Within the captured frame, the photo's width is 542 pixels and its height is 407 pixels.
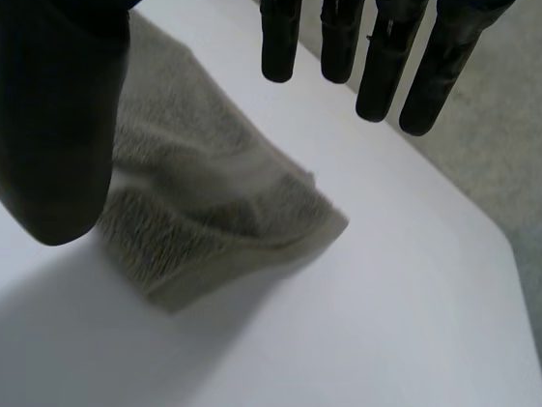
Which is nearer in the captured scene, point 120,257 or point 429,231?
point 120,257

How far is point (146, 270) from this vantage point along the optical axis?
0.198 m

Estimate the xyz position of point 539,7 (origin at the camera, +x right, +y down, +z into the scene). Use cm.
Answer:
(37.4, -27.4, 52.3)

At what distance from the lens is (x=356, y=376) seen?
241 mm

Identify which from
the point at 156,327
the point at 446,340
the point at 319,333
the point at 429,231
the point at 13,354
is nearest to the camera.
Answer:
the point at 13,354

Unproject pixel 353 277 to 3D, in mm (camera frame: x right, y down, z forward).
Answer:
(65, 59, 303)

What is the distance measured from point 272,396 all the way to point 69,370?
99 millimetres

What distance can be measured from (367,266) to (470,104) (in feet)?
1.396

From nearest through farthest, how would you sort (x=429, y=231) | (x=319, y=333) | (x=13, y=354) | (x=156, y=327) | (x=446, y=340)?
(x=13, y=354) < (x=156, y=327) < (x=319, y=333) < (x=446, y=340) < (x=429, y=231)

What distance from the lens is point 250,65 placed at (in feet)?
1.535

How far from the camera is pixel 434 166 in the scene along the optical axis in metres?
0.666

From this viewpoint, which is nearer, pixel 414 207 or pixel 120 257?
pixel 120 257

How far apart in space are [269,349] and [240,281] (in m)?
0.042

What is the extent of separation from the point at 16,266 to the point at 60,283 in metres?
0.019

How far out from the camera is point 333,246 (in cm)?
31.6

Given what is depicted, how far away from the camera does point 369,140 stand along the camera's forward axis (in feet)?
1.792

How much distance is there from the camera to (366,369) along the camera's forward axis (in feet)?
0.818

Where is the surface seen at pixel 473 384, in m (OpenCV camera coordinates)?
(0.167, 0.149, 0.313)

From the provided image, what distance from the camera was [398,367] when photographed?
0.269 metres

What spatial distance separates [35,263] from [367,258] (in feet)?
0.827

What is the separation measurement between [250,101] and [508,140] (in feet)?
1.487

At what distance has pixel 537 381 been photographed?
1.279 ft
